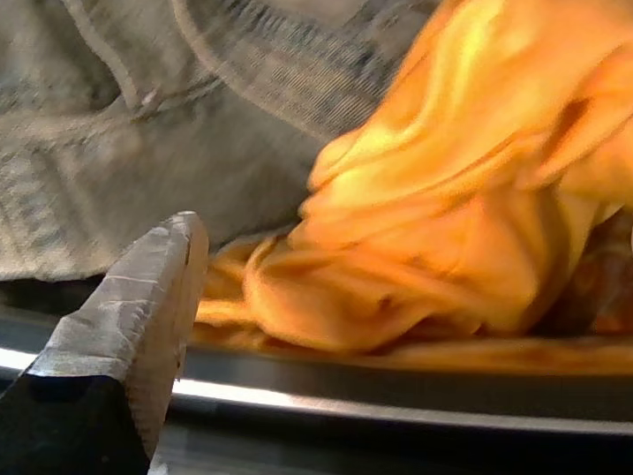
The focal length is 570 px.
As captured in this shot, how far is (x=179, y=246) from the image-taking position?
0.107 m

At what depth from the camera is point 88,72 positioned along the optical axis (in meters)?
0.187

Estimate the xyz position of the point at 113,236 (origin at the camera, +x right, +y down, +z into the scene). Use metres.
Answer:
(-0.060, 0.000, 0.178)

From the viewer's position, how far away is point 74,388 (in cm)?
7.7

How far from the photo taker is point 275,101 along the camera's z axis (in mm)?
177

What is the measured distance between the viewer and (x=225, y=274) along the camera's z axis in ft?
0.565

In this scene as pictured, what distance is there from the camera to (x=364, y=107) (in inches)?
6.74

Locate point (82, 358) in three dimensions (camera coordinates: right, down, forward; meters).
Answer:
(-0.032, 0.017, 0.082)

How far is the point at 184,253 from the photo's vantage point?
10.6 cm

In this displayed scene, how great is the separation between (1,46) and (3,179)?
4.2 cm

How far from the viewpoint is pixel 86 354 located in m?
0.083

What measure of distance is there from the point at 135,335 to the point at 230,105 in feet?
0.400

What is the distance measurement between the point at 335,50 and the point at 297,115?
2.2 cm

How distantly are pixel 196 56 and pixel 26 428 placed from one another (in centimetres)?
14.8

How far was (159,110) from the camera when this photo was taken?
191 millimetres

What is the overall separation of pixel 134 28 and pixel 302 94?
63 millimetres

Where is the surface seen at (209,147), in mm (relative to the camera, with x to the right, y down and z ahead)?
(-34, -30, 193)

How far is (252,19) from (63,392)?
13.5 centimetres
